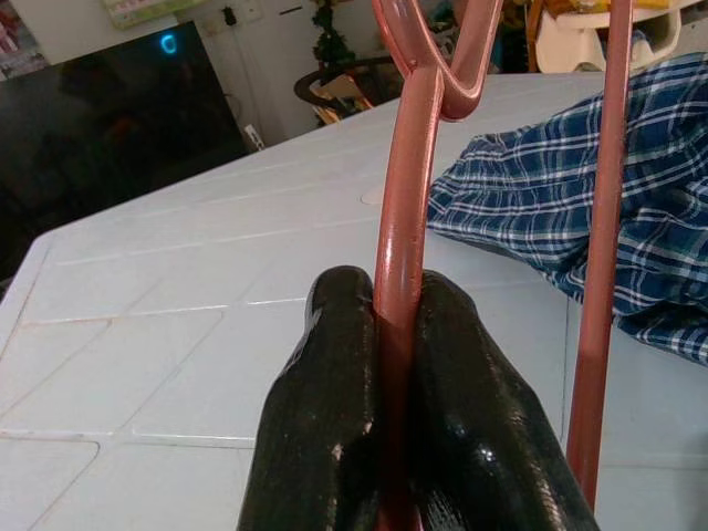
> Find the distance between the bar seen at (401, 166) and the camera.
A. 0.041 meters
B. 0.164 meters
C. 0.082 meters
C.
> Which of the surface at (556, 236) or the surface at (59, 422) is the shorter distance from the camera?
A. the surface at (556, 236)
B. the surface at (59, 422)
A.
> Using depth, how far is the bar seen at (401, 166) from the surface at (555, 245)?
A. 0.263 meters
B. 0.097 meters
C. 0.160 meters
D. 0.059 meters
C.
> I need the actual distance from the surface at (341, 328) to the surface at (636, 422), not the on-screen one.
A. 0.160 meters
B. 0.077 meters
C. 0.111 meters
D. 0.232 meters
A.
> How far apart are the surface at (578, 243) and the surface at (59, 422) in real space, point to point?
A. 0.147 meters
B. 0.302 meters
B.
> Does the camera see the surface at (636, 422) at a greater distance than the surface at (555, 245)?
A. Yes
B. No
B.
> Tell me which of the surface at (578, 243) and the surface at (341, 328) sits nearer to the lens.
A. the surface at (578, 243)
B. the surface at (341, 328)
B.
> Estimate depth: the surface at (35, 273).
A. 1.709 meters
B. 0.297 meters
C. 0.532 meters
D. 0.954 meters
C.
